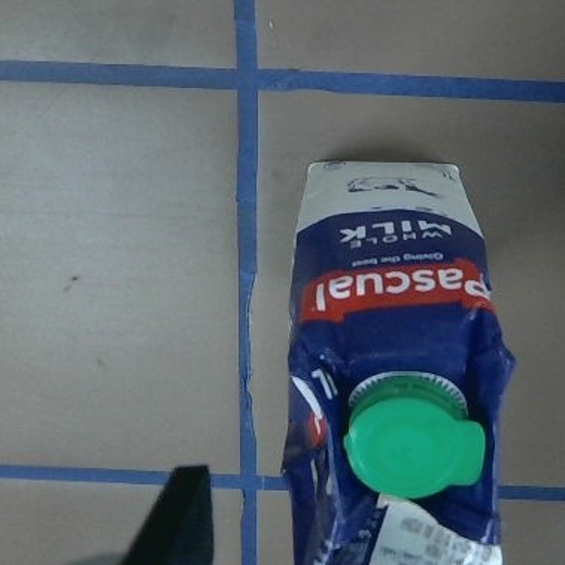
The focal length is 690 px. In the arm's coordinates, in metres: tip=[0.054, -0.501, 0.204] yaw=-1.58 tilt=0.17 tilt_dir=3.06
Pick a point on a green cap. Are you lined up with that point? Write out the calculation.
Green cap: at (413, 449)
Going straight down, the gripper lands at: (408, 438)
Gap right in the image ≈ 0.001 m
Gap up in the image ≈ -0.003 m
Image right, in the arm's axes = (cos(yaw), sin(yaw)) = (cos(-1.58), sin(-1.58)) = (-0.009, -1.000)
Image up, in the arm's axes = (-sin(yaw), cos(yaw)) = (1.000, -0.009)
Move = gap right · image right + gap up · image up = 0.001 · (-0.009, -1.000) + (-0.003) · (1.000, -0.009) = (-0.003, -0.001) m
Goal = tip + move = (0.054, -0.501) + (-0.003, -0.001) = (0.051, -0.502) m
Distance to move = √((-0.003)² + (-0.001)²) = 0.003 m
Lined up (within 0.02 m)? 0.003 < 0.02, so yes
